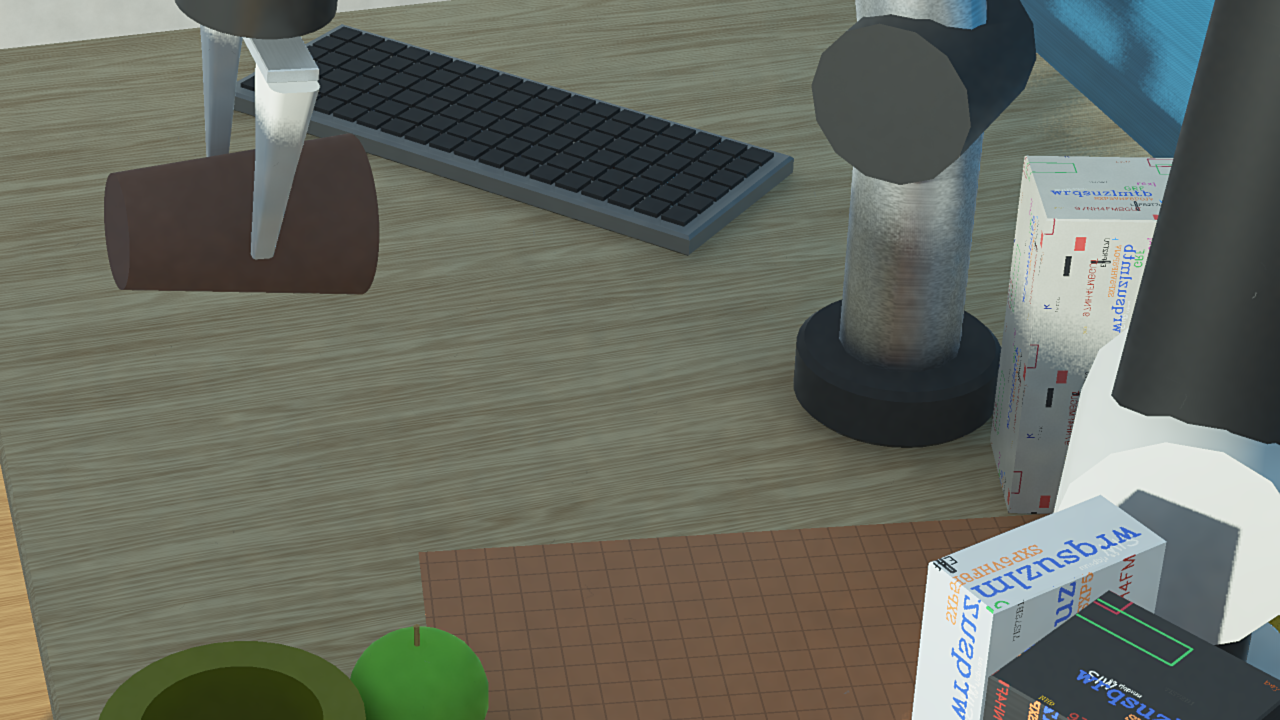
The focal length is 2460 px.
Input: Estimate how far from the lens the keyboard at pixel (533,140) is.
Options: 9.6ft | 1.5ft | 2.7ft | 5.1ft
Output: 5.1ft
Input: Estimate how far from the lens the cup at pixel (213,224) is.
Options: 7.2ft | 3.5ft | 14.6ft
Output: 3.5ft
Input: Estimate how far from the lens the surface at (1252,591) is.
Options: 1.7ft | 3.3ft
Output: 3.3ft
Input: Estimate how far from the lens the surface at (722,184) is.
Options: 2.8ft | 5.0ft
Output: 5.0ft
Input: Estimate how far from the lens the surface at (1277,625) is.
Options: 3.8ft | 7.4ft
Output: 3.8ft
Input: Estimate how far from the lens the surface at (57,103) is.
Options: 2.6ft | 5.3ft | 0.6ft | 1.2ft
Output: 5.3ft
Input: What is the distance between the camera and the surface at (927,688)?
Options: 3.1ft | 1.4ft | 6.8ft
Output: 3.1ft
